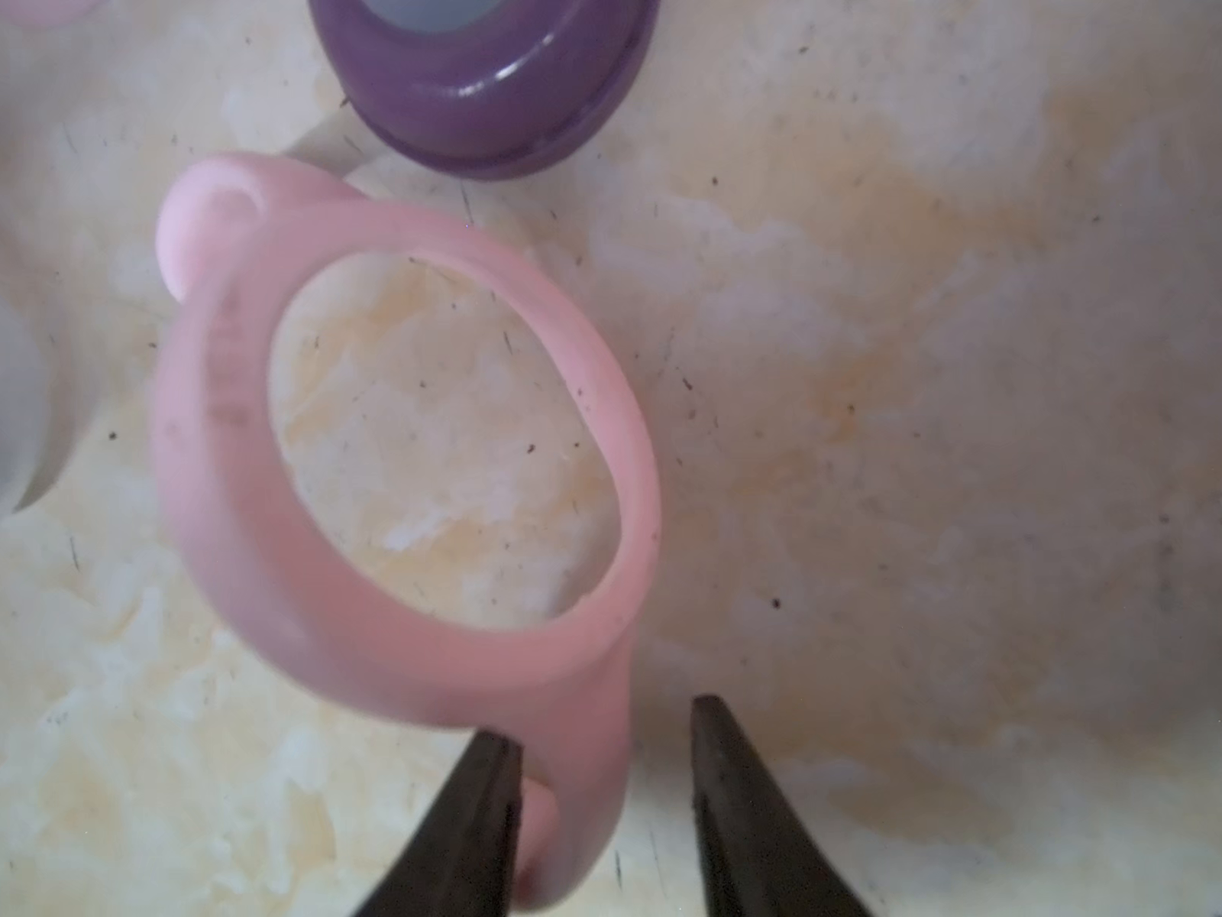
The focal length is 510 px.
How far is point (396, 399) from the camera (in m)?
0.115
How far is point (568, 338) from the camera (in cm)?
9.9
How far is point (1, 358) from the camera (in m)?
0.134
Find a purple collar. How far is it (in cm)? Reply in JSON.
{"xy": [483, 96], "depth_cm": 8.9}
